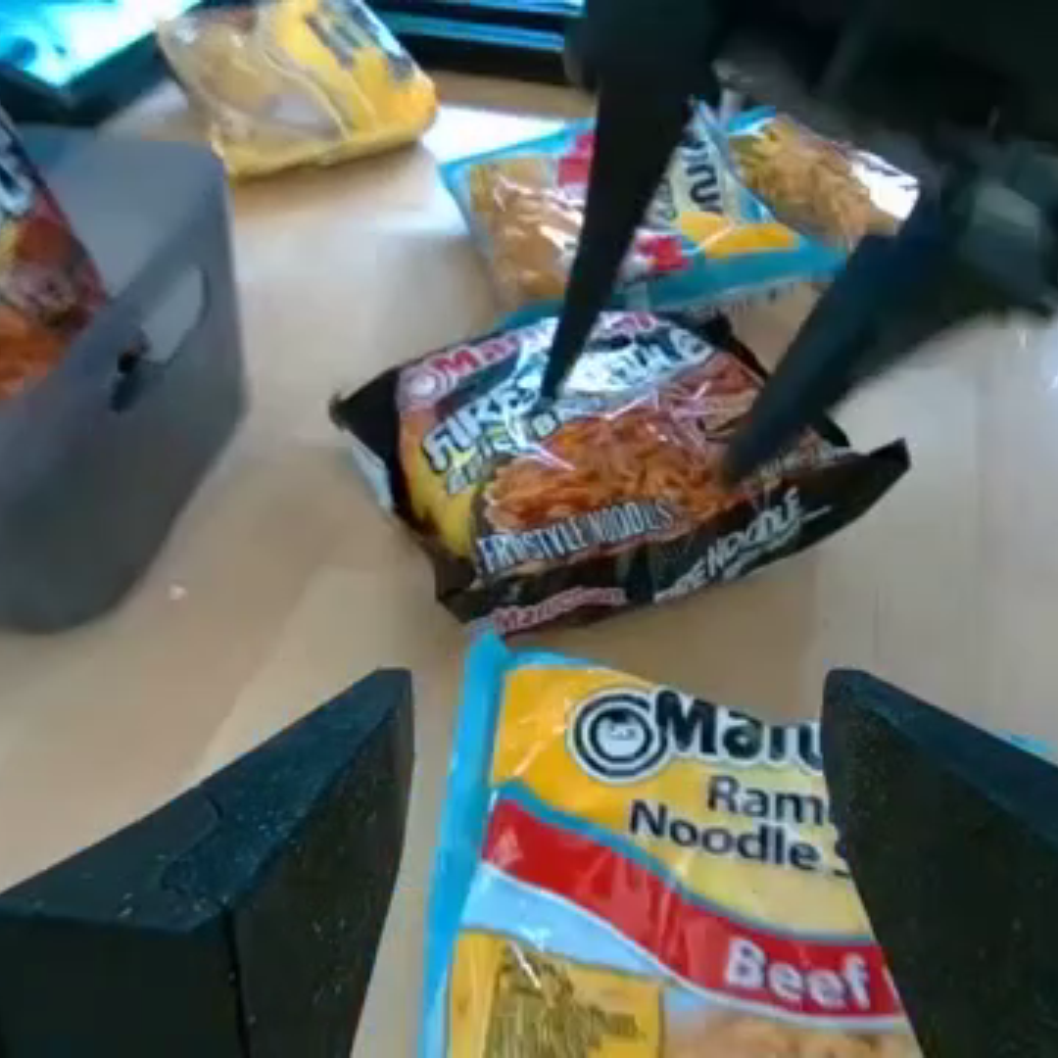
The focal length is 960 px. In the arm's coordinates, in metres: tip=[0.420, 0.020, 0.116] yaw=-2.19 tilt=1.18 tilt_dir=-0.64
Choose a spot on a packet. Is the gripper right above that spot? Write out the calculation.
Packet: at (592, 454)
Where the gripper would land: (563, 1018)
Error right in the image ≈ 0.010 m
Error up in the image ≈ 0.140 m
Image right, in the arm's axes = (cos(yaw), sin(yaw)) = (cos(-2.19), sin(-2.19)) = (-0.580, -0.814)
Image up, in the arm's axes = (-sin(yaw), cos(yaw)) = (0.814, -0.580)
Move = error right × image right + error up × image up = 0.010 × (-0.580, -0.814) + 0.140 × (0.814, -0.580) = (0.108, -0.089) m
Goal = tip + move = (0.420, 0.020) + (0.108, -0.089) = (0.528, -0.069) m
Length of the move = √(0.108² + (-0.089)²) = 0.140 m
Lined up (within 0.02 m)? 0.140 ≥ 0.02, so no
